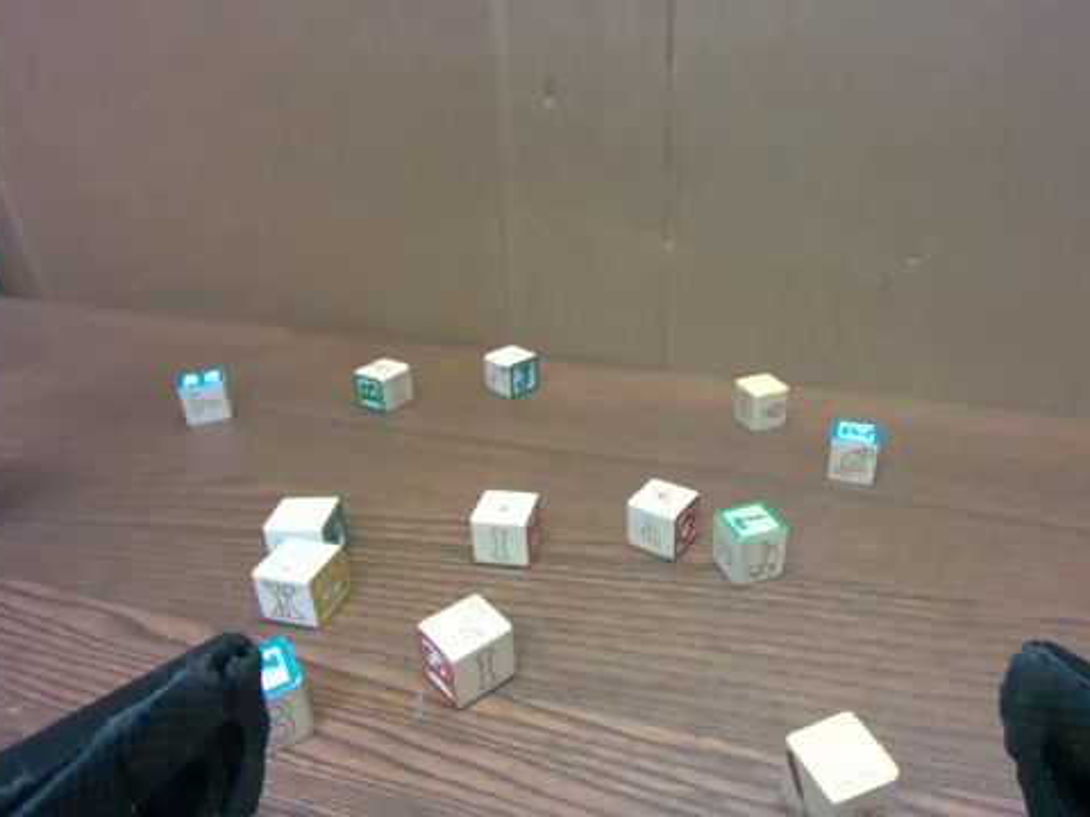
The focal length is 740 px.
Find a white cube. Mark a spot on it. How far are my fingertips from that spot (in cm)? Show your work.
Where the fingertips would meet: pixel (650, 675), depth ≈ 9.5 cm
White cube: pixel (468, 657), depth ≈ 30.8 cm
Forward = object depth − fingertip depth = 30.8 − 9.5 = 21.3 cm
Right of the fingertips ≈ -7.6 cm
Down from the fingertips ≈ 7.1 cm
Straight-line distance = √(forward² + right² + down²) = √(21.3² + (-7.6)² + 7.1²) = 23.7 cm
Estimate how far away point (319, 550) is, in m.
0.367
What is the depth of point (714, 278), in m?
0.598
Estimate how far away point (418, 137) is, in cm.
61.8
